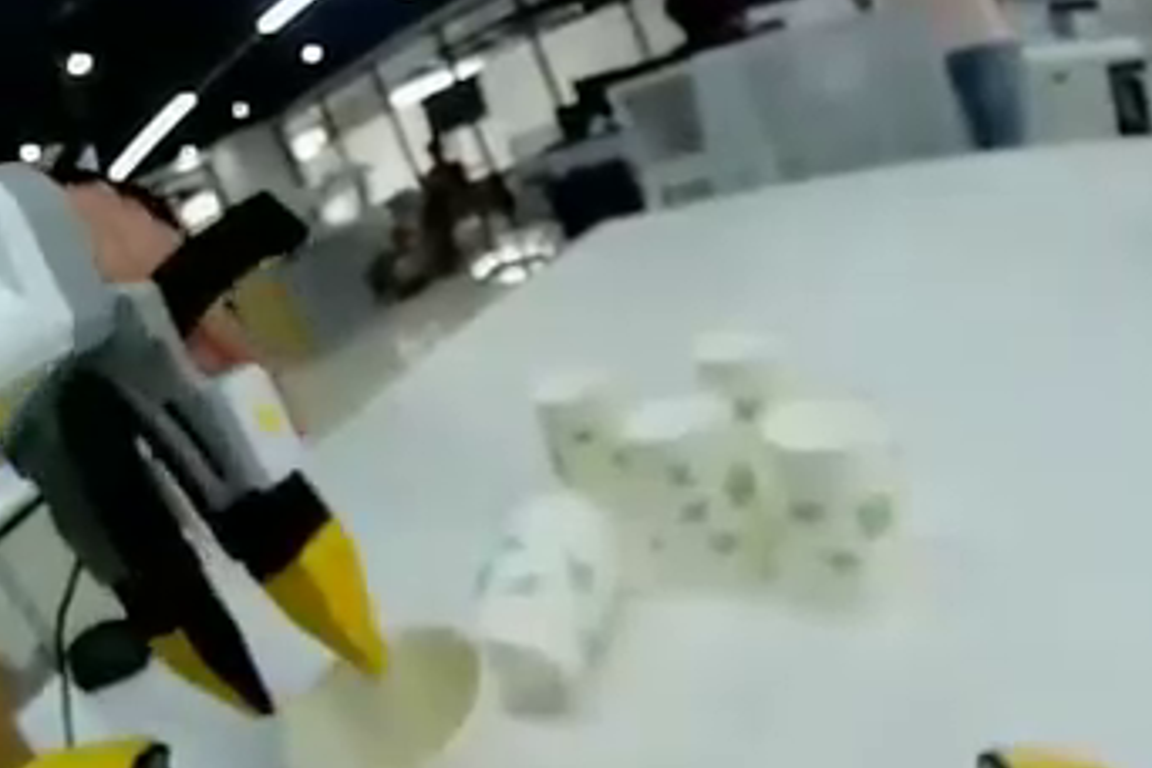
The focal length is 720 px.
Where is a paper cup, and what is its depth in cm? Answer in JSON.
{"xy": [547, 584], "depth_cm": 30.0}
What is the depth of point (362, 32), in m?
4.804
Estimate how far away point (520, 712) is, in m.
0.307
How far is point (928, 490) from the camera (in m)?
0.332
